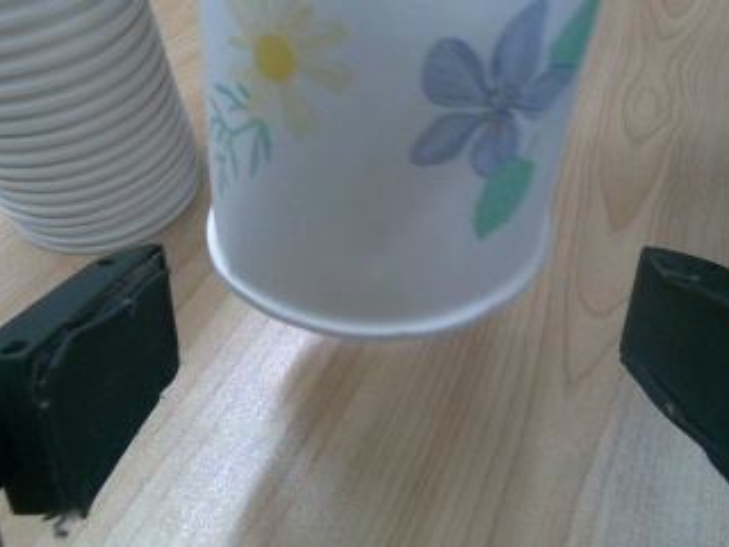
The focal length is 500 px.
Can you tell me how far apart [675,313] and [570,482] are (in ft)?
0.242

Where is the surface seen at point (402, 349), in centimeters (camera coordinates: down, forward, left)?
(2.4, 15.7, -1.2)

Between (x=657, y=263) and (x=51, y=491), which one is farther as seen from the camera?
(x=657, y=263)

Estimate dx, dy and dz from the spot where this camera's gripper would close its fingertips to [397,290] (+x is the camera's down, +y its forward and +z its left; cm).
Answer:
(0.1, -2.0, 0.5)

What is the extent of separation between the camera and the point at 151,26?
0.147 metres

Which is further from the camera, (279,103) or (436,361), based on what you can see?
(436,361)

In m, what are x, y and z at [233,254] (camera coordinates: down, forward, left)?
(-0.004, 0.101, 0.027)

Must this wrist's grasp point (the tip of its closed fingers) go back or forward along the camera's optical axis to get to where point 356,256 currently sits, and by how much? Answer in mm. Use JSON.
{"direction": "back", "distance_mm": 24}

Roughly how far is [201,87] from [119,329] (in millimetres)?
189

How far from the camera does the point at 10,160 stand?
14.2 cm

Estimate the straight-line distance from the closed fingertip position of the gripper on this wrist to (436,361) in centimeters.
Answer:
5.1

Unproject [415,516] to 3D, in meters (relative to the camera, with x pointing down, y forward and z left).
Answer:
(0.063, 0.129, -0.013)

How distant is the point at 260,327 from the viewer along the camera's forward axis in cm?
16.0

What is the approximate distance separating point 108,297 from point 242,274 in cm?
3.0

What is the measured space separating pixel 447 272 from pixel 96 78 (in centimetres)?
11.2

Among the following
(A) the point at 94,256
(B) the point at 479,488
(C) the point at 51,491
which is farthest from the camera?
(A) the point at 94,256

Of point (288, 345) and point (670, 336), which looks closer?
point (670, 336)

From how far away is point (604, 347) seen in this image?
15.9cm

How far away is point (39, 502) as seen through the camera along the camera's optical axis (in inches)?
2.52

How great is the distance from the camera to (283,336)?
0.159m

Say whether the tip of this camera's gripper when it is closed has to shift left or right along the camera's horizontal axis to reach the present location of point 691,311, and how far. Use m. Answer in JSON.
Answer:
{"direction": "right", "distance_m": 0.041}

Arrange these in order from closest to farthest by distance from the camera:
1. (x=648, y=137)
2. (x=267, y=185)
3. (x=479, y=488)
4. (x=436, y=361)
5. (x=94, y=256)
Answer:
(x=267, y=185) → (x=479, y=488) → (x=436, y=361) → (x=94, y=256) → (x=648, y=137)

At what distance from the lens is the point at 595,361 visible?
0.156 meters

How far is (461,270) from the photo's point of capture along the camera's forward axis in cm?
9.1

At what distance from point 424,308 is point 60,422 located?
6.1cm

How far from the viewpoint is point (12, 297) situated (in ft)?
0.541

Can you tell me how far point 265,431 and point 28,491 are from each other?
8.0cm
